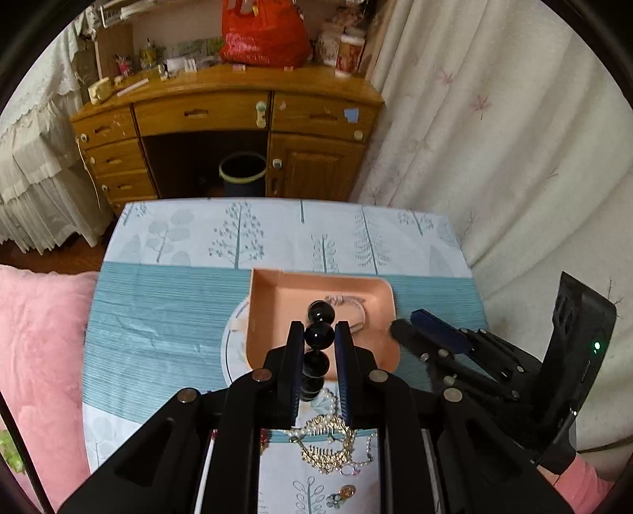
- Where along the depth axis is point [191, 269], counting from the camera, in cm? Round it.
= 32
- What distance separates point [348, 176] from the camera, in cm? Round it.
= 89
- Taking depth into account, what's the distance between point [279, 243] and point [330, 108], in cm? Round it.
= 54
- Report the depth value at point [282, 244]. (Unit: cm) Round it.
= 36
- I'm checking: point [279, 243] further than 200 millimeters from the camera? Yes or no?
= Yes.
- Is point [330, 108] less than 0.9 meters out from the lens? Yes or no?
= Yes.
